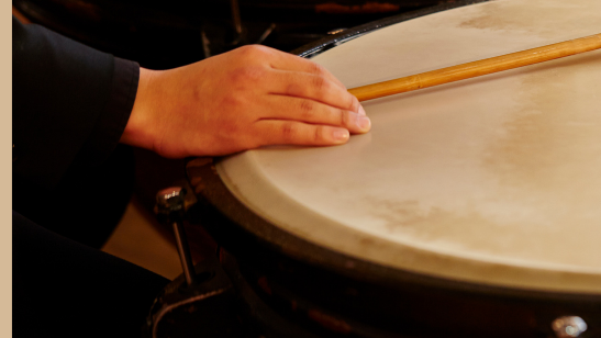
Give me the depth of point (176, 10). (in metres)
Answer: 1.433 meters
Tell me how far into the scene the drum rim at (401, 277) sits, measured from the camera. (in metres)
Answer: 0.950 meters
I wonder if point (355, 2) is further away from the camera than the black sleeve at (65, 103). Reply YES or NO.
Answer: YES
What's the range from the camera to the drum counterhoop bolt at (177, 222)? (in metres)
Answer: 1.071 meters
